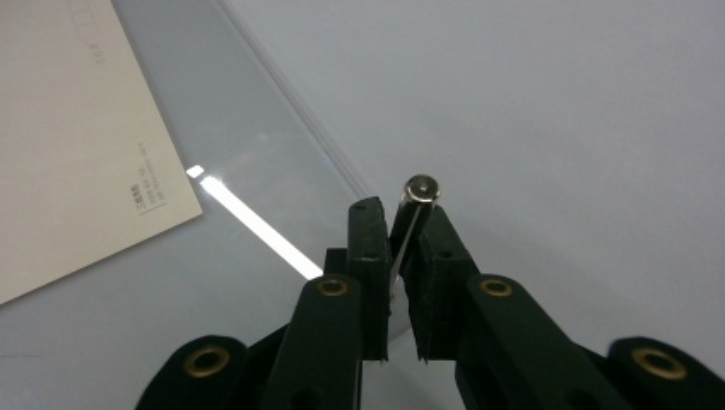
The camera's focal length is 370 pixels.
ok so the surface at (x=477, y=17) and the surface at (x=442, y=89), which one is further away from the camera in this shot
Answer: surface at (x=477, y=17)
Work out how far the surface at (x=380, y=23) is from the camera's viewpoint. Use cm. No need to be exact.
Answer: 19
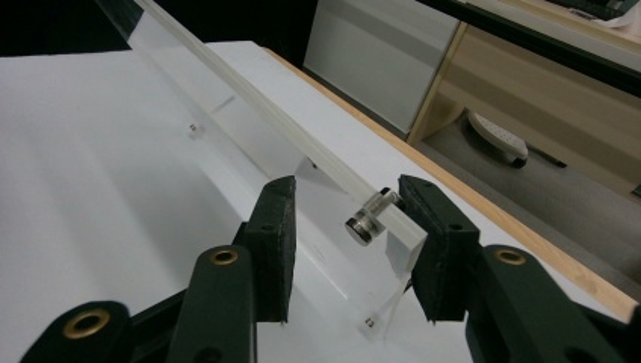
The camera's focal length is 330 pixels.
ok so the surface at (x=64, y=74) and the surface at (x=168, y=244), which one is further away from the camera in this shot
Answer: surface at (x=64, y=74)
Work out how far the surface at (x=455, y=223) is from the camera's viewpoint. Use cm. No need to be exact.
Answer: 8
